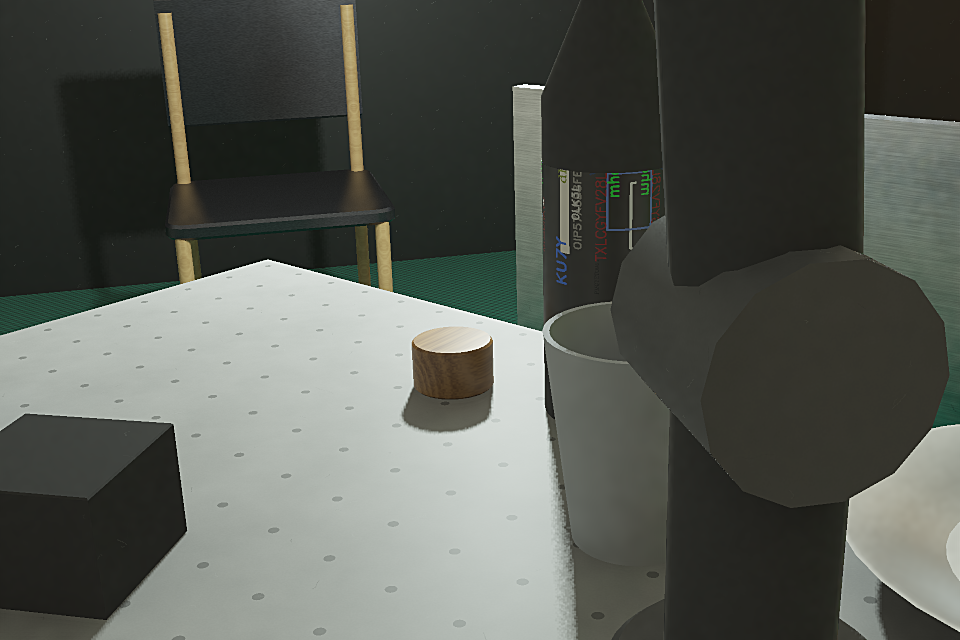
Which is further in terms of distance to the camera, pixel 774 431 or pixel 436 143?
pixel 436 143

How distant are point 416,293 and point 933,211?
2.317 meters

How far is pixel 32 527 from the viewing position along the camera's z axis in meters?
0.480

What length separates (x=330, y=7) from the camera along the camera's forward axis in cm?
245.3

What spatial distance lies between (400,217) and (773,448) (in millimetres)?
3200

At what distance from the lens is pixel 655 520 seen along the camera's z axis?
507 millimetres

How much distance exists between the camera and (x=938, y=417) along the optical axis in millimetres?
1009

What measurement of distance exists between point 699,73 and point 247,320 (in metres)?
0.603

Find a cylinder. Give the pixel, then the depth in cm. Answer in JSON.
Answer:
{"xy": [452, 362], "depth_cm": 69.5}

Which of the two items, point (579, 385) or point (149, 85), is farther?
point (149, 85)

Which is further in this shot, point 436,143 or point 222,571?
point 436,143

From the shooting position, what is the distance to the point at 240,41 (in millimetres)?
2434

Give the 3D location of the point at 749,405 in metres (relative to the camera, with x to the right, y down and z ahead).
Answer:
(0.074, 0.023, 0.314)

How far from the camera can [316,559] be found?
1.743 feet

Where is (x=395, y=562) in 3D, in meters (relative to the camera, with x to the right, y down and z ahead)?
(-0.039, 0.112, 0.527)

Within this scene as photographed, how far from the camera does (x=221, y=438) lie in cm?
66.1

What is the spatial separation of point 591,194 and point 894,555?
238 mm

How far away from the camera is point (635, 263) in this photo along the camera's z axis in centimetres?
37.2
